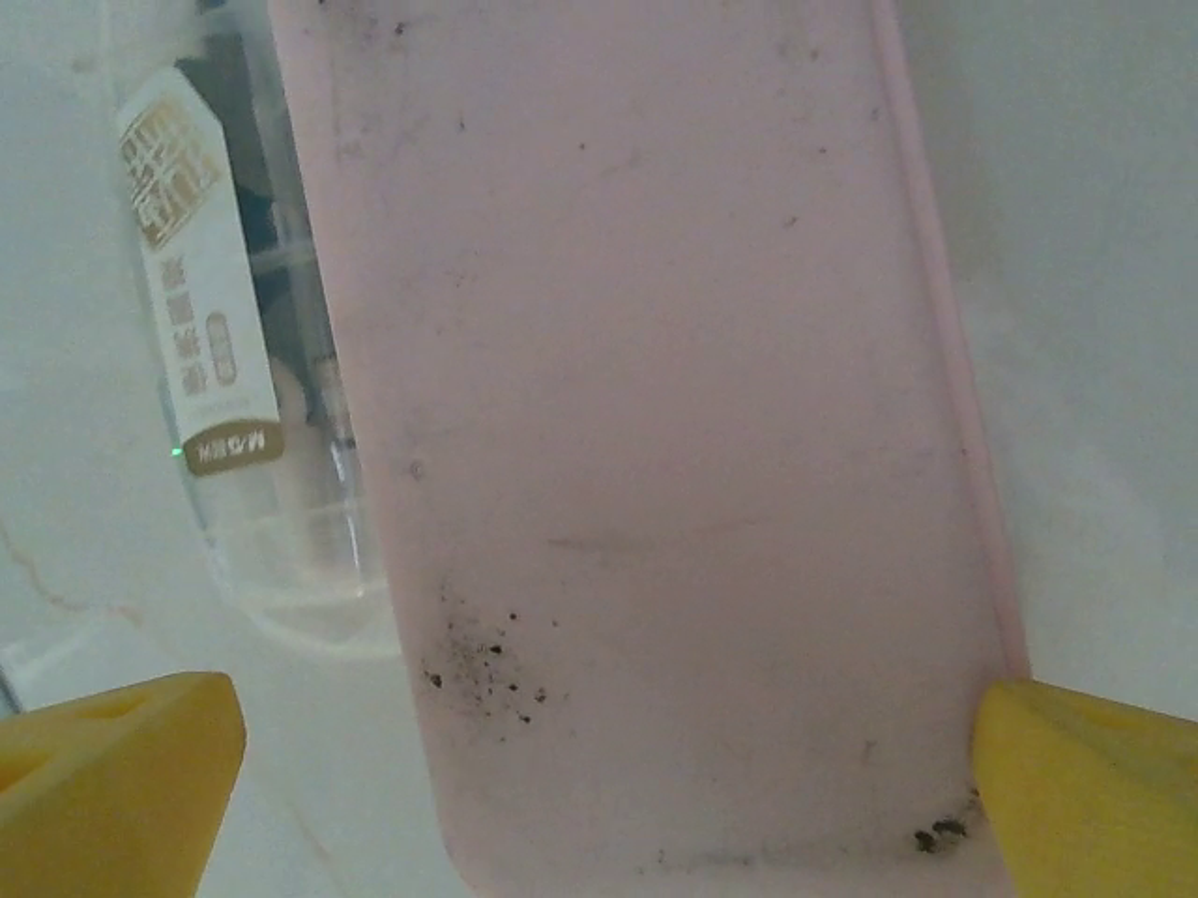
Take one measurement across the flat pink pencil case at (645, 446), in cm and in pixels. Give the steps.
Real span: about 7.9 cm
Edges: (371, 504), (968, 379)
Apparent span = sqrt((968 - 371)^2 + (504 - 379)^2) = 610 px
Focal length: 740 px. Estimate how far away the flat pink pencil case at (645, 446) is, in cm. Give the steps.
Distance from the camera = focal length * real span / apparent span = 740 * 7.9 / 610 = 9.6 cm
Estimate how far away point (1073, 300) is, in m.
0.115
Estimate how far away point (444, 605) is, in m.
0.099
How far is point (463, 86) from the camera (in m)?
0.097
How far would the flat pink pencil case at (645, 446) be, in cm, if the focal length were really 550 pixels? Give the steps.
Distance from the camera = focal length * real span / apparent span = 550 * 7.9 / 610 = 7.1 cm
